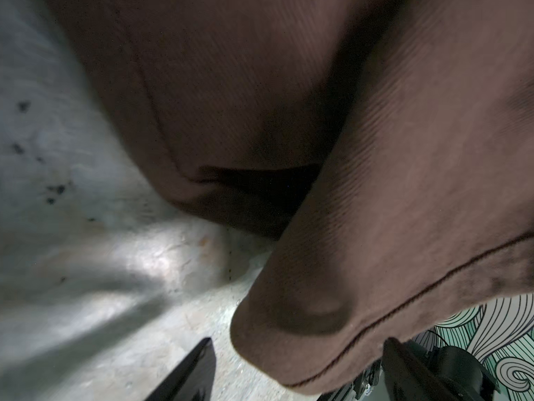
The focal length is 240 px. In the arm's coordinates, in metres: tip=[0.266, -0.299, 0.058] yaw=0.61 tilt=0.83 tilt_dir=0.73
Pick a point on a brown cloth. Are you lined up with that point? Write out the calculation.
Brown cloth: pixel (459, 110)
Spot straight below the gripper: (228, 292)
Gap right in the image: about 0.033 m
Gap up in the image: about 0.083 m
Image right, in the arm's axes = (cos(yaw), sin(yaw)) = (cos(0.61), sin(0.61)) = (0.820, 0.573)
Image up, in the arm's axes = (-sin(yaw), cos(yaw)) = (-0.573, 0.820)
Move = gap right * image right + gap up * image up = 0.033 * (0.820, 0.573) + 0.083 * (-0.573, 0.820) = (-0.020, 0.087) m
Target = tip + move = (0.266, -0.299) + (-0.020, 0.087) = (0.246, -0.212) m
Length of the move = sqrt((-0.020)^2 + 0.087^2) = 0.089 m
Lined up (within 0.02 m)? 0.089 >= 0.02, so no
